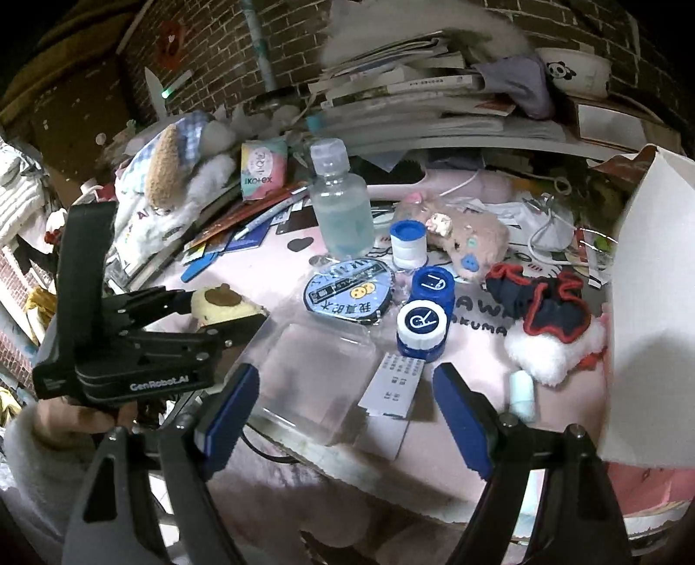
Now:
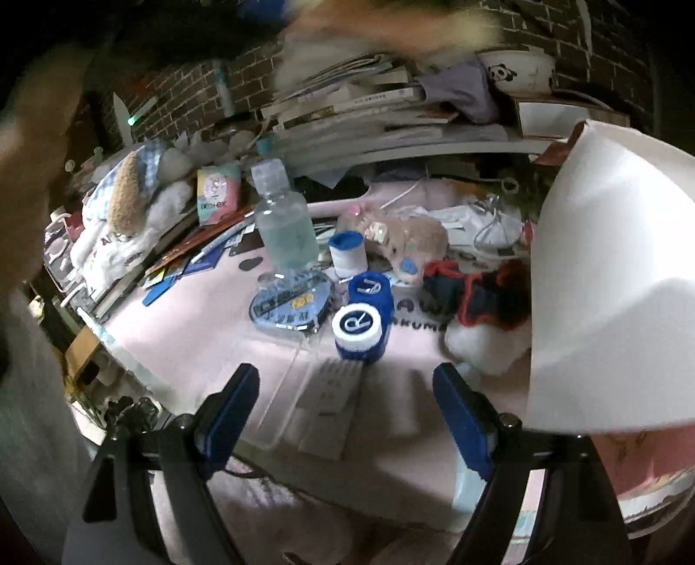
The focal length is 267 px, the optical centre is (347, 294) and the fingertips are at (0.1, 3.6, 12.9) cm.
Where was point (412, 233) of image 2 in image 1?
[476, 229]
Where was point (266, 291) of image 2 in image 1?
[322, 277]
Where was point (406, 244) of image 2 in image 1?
[469, 241]
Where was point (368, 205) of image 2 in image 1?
[428, 195]
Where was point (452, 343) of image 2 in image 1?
[513, 350]
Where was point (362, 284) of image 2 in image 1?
[427, 279]
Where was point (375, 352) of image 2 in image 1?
[437, 351]
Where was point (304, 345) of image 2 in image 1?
[365, 339]
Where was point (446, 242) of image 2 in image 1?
[508, 242]
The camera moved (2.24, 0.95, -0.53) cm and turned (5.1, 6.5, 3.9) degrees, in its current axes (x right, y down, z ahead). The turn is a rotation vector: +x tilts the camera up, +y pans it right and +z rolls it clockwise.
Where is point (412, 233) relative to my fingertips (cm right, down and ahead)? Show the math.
In image 1: (476, 229)
Lens distortion: too large to triangulate
Depth by eye ~ 20.3 cm
Right of the camera ~ 5.2 cm
Down from the camera ~ -4.9 cm
Offset = (right, down, depth) - fingertips = (5.2, -4.9, 20.3) - (0.1, 3.6, 12.9) = (5.1, -8.5, 7.4) cm
Between the fingers? no
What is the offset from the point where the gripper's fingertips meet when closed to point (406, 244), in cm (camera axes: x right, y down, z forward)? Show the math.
In image 1: (469, 241)
Lens distortion: too large to triangulate
Depth by eye ~ 20.3 cm
Right of the camera ~ 4.7 cm
Down from the camera ~ -3.9 cm
Offset = (right, down, depth) - fingertips = (4.7, -3.9, 20.3) - (0.1, 3.6, 12.9) = (4.6, -7.5, 7.4) cm
Between the fingers? no
